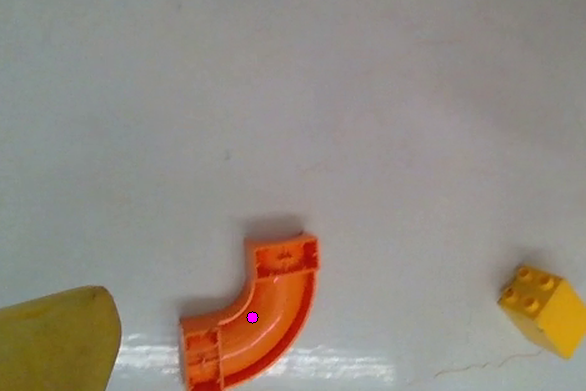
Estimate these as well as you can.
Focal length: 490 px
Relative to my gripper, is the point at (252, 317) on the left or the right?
Left
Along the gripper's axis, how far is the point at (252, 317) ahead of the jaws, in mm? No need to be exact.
95 mm
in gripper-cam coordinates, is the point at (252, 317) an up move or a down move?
Down
